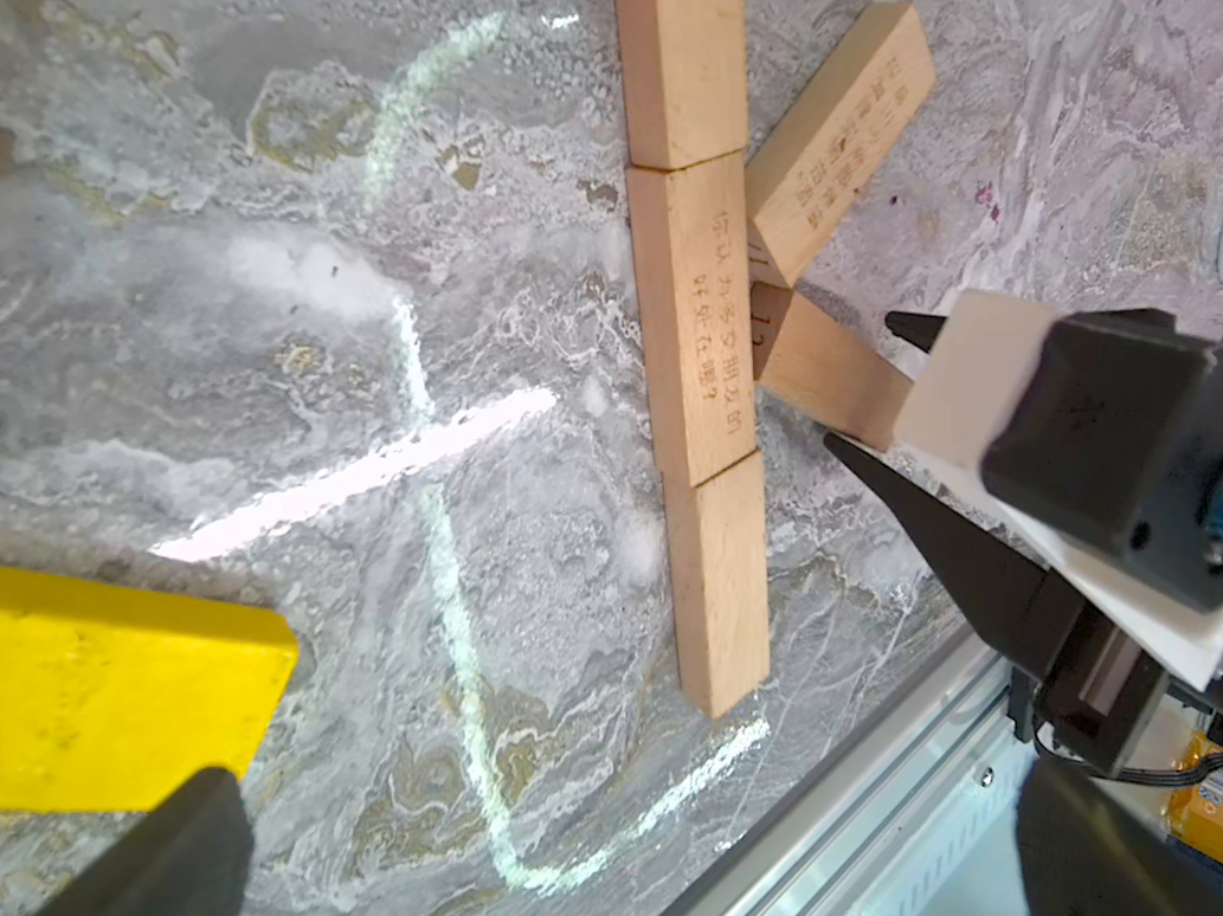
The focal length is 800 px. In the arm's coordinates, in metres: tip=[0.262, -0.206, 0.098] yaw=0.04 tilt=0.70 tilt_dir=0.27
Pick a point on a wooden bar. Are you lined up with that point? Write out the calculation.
Wooden bar: at (851, 110)
Where the gripper would land if lowered vertically: (359, 505)
Error right in the picture ≈ 0.131 m
Error up in the picture ≈ 0.067 m
Picture right, in the arm's axes = (cos(yaw), sin(yaw)) = (cos(0.04), sin(0.04)) = (0.999, 0.040)
Picture up, in the arm's axes = (-sin(yaw), cos(yaw)) = (-0.040, 0.999)
Move = error right × picture right + error up × picture up = 0.131 × (0.999, 0.040) + 0.067 × (-0.040, 0.999) = (0.128, 0.072) m
Target = tip + move = (0.262, -0.206) + (0.128, 0.072) = (0.390, -0.134) m
Distance to move = √(0.128² + 0.072²) = 0.147 m
Lined up (within 0.02 m)? 0.147 ≥ 0.02, so no
